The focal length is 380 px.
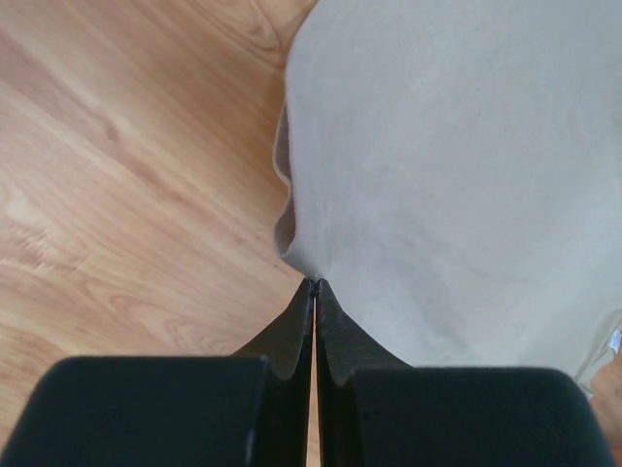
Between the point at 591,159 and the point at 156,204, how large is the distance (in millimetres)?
460

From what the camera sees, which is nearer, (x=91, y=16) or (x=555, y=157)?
(x=91, y=16)

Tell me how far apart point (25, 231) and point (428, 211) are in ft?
1.011

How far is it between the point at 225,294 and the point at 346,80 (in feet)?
0.615

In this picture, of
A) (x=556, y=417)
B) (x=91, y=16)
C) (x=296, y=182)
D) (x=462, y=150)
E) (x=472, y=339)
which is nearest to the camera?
(x=556, y=417)

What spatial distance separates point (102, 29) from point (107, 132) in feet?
0.189

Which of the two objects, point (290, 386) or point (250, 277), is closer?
point (290, 386)

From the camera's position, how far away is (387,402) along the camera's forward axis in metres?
0.031

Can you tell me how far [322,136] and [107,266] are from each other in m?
0.178

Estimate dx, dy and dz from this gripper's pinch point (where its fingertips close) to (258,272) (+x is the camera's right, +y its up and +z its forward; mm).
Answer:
(-46, -9, 153)

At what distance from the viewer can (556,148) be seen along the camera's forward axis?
1.310 feet

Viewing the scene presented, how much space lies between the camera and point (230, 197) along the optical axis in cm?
27.5

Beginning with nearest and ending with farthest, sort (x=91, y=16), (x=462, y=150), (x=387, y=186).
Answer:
(x=91, y=16)
(x=387, y=186)
(x=462, y=150)

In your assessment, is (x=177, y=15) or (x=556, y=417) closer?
(x=556, y=417)

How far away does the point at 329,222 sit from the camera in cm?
31.5

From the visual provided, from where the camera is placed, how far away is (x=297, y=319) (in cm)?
10.1

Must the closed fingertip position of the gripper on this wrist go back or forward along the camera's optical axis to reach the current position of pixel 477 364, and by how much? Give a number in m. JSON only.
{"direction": "back", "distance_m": 0.116}

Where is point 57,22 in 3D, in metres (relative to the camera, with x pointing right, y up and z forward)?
(-0.143, 0.118, 0.207)

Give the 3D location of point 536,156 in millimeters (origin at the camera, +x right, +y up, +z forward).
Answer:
(228, 83, 391)

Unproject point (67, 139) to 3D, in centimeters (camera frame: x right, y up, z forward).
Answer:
(-15.0, 5.8, 22.4)

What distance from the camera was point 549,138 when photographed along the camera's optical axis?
0.391 metres

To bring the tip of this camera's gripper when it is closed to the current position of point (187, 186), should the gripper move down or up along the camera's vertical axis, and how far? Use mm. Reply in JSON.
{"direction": "up", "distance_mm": 55}

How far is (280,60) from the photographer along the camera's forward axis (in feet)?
0.854

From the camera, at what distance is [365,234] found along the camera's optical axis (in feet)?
1.091

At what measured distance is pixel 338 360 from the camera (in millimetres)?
73

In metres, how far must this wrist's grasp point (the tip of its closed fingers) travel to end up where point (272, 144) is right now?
0.157

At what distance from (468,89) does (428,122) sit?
0.163 feet
